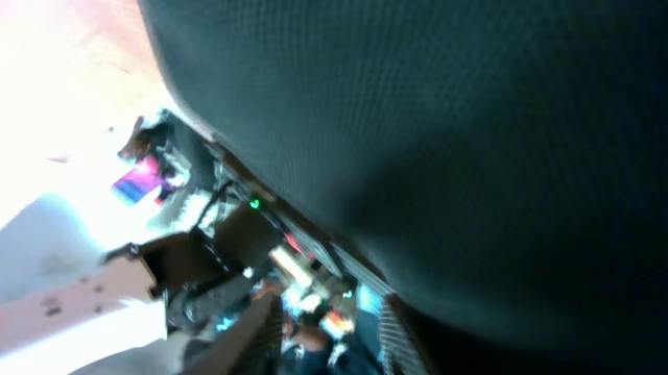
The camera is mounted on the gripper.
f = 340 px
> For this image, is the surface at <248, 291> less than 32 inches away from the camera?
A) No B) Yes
B)
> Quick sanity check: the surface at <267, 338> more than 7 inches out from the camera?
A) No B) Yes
A)
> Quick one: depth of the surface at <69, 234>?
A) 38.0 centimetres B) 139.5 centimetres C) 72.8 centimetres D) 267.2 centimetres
D)
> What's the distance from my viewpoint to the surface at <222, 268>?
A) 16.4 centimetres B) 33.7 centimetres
B)
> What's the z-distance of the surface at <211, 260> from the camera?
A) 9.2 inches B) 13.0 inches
B)
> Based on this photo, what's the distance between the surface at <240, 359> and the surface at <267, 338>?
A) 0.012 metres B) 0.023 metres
B)
